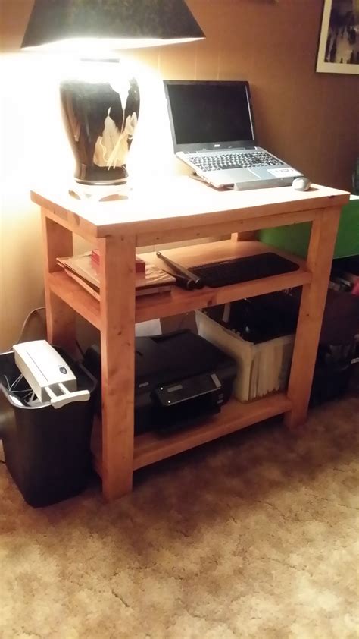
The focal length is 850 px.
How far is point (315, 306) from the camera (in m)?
2.621
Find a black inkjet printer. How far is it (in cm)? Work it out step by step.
Pixel: (173, 379)
Opposite edges: (95, 376), (232, 379)
Size in the image = √((232 − 95)² + (379 − 376)²) = 137 px
Actual size ≈ 40.7 cm
Depth = focal length × actual size ÷ size in the image = 850 × 40.7 ÷ 137 = 252.5 cm
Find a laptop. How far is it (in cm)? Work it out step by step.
Pixel: (221, 136)
Opposite edges: (167, 80), (270, 186)
Size in the image = √((270 − 167)² + (186 − 80)²) = 148 px
Actual size ≈ 46.2 cm
Depth = focal length × actual size ÷ size in the image = 850 × 46.2 ÷ 148 = 265.3 cm
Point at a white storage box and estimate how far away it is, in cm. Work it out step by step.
Pixel: (251, 359)
Opposite edges: (196, 319), (286, 384)
Size in the image = √((286 − 196)² + (384 − 319)²) = 111 px
Actual size ≈ 35.1 cm
Depth = focal length × actual size ÷ size in the image = 850 × 35.1 ÷ 111 = 268.8 cm
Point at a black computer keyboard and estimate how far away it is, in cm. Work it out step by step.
Pixel: (243, 269)
Opposite edges: (191, 272), (297, 264)
Size in the image = √((297 − 191)² + (272 − 264)²) = 106 px
Actual size ≈ 31.6 cm
Depth = focal length × actual size ÷ size in the image = 850 × 31.6 ÷ 106 = 253.4 cm
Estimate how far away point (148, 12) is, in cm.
215.6
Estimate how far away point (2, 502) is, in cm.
238.7
